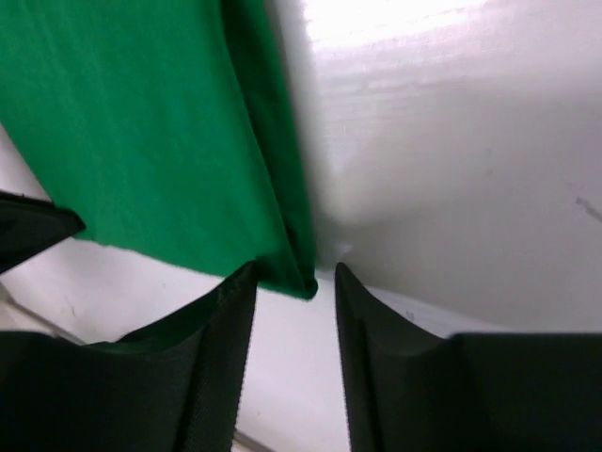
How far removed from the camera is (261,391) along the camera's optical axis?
25.5 cm

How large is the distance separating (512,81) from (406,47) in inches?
1.07

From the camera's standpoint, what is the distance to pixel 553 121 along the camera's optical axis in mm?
86

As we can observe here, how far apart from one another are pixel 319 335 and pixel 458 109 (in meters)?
0.13

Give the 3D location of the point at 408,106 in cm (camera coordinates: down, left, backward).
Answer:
(-3.2, -2.8, -10.2)

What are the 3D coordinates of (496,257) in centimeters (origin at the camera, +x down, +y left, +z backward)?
(1.0, -5.7, -11.1)

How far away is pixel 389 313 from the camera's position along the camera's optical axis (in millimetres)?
94

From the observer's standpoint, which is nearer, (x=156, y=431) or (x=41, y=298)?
(x=156, y=431)

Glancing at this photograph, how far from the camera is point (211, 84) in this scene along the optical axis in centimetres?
11.8

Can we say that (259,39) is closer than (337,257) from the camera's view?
Yes

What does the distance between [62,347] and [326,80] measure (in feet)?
0.32

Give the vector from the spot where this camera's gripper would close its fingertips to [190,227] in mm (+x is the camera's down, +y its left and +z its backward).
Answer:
(-17, 49, -20)

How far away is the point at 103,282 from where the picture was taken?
0.31 meters

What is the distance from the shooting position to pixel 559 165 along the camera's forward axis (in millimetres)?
90

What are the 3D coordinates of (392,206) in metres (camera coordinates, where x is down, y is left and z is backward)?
(-0.005, -0.027, -0.122)

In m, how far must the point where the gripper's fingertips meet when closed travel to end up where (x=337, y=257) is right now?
0.02

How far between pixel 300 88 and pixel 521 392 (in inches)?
4.17

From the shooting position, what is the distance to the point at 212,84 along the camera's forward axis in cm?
11.8

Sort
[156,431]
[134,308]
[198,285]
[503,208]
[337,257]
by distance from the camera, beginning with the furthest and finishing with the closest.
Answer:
[134,308], [198,285], [337,257], [503,208], [156,431]

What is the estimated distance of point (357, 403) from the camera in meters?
0.08

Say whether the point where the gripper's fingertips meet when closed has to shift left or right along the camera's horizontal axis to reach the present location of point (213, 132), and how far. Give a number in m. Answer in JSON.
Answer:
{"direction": "left", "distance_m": 0.028}

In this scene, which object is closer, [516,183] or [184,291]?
[516,183]

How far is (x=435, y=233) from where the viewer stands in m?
0.12

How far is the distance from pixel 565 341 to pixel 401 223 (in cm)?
9.0

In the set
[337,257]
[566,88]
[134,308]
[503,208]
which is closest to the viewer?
[566,88]

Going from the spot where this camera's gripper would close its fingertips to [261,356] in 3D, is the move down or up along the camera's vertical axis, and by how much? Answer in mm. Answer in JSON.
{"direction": "down", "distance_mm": 63}

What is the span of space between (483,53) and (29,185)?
1.098 feet
